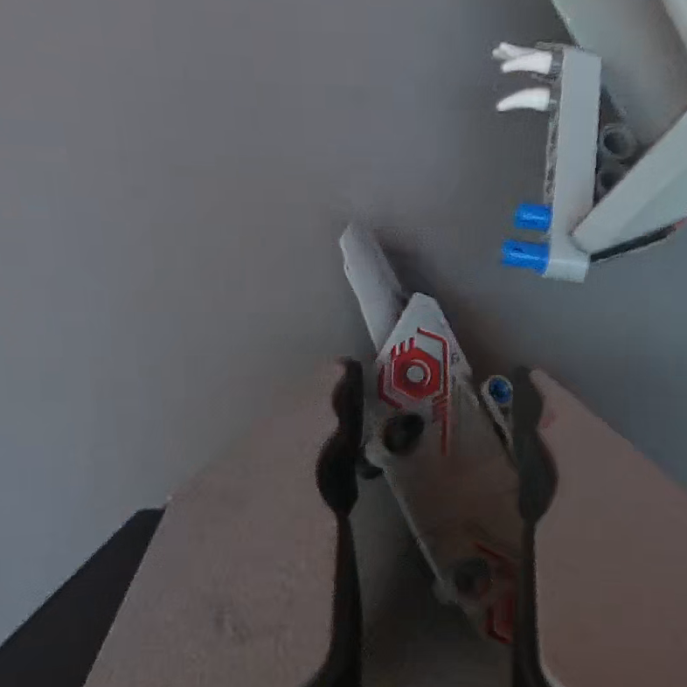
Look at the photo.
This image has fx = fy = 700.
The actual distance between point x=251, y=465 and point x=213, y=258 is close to 2.9 in.
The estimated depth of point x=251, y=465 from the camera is 4.1 in.
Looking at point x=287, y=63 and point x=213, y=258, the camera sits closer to point x=213, y=258.
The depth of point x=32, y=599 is 5.2 in.
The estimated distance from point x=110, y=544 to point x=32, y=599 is 2.1 in.
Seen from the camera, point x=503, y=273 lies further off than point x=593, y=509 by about 3.8 in.
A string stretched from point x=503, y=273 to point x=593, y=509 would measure 4.1 in.
